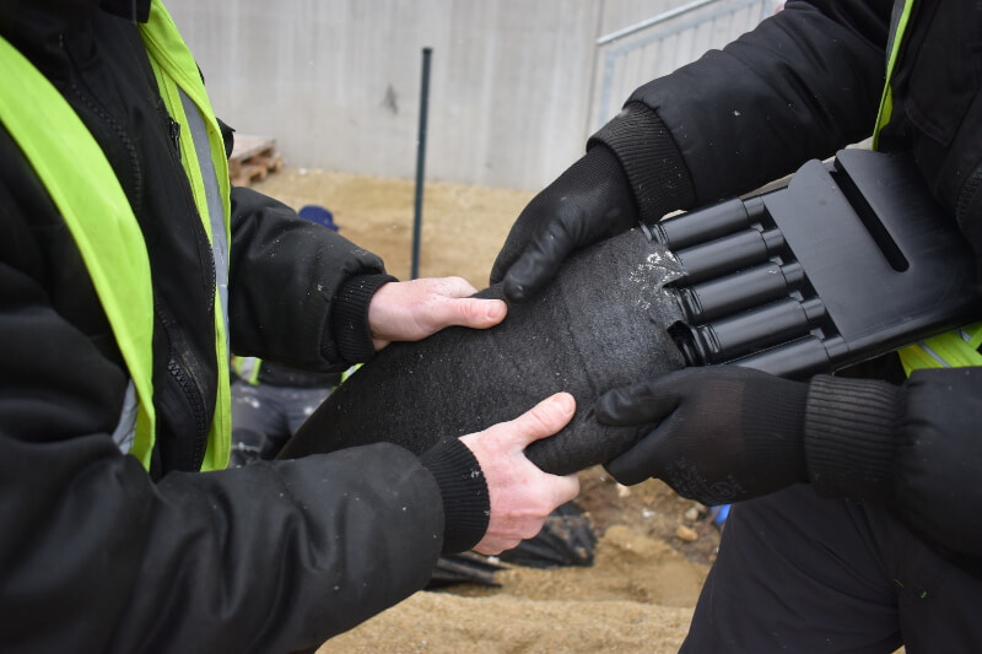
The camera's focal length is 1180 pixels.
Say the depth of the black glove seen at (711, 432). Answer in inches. approx. 34.2in
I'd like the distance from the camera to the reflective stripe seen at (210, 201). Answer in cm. approx. 90.8cm
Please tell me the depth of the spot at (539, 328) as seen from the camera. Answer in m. approx. 0.961m
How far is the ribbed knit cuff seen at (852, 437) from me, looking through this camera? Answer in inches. approx. 33.2in
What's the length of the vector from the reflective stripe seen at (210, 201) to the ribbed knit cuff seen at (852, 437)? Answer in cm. approx. 51.1cm
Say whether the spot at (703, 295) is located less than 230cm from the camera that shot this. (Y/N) Y
